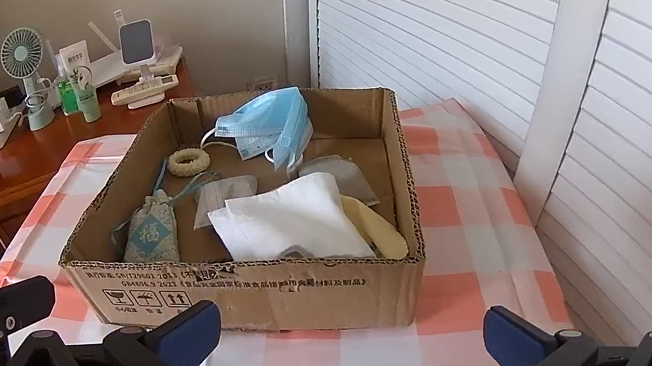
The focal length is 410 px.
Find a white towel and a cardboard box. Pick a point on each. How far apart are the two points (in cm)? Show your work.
White towel: pixel (301, 215), depth ~ 30.7 cm
Cardboard box: pixel (341, 292), depth ~ 25.5 cm
Gap across the image ~ 5.7 cm
Depth gap = 30.7 - 25.5 = 5.2 cm
Total distance = sqrt(gap across the image**2 + depth gap**2) = sqrt(5.7**2 + 5.2**2) = 7.7 cm
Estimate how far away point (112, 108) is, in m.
0.68
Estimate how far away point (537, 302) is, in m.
0.30
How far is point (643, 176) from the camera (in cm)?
28.5
